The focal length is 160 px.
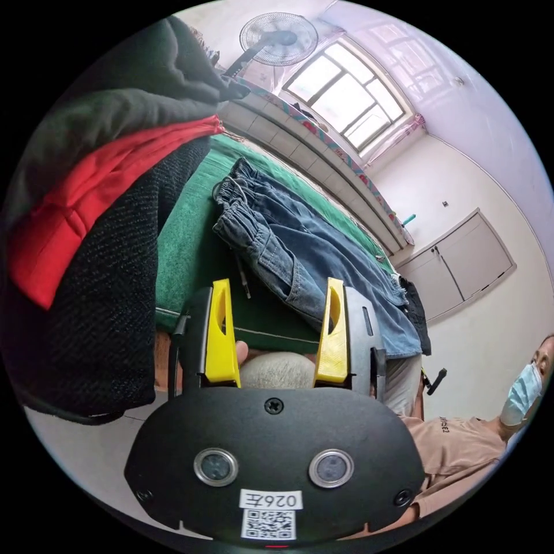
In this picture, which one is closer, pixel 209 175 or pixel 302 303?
pixel 302 303

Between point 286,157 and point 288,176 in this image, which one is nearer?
point 288,176

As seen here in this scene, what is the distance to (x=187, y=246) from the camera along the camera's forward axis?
0.246 metres

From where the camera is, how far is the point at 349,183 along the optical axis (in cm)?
161.9

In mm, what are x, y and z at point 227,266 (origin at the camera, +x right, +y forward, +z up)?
(-93, 278, 28)

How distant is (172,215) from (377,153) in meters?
4.714

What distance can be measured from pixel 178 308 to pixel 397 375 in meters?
0.817

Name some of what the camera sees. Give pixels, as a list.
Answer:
- blue jeans [300,254]

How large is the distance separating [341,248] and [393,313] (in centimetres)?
46.3

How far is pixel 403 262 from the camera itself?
8.615 feet

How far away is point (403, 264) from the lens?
2630mm

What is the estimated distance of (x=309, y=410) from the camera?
0.148 feet

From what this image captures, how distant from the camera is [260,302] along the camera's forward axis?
28.6cm

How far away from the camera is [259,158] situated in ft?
1.932

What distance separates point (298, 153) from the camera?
1334 mm

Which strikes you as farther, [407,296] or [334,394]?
[407,296]

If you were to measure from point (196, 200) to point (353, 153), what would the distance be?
14.340 feet

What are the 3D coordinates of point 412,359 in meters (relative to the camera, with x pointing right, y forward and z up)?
(0.589, 0.525, -0.341)
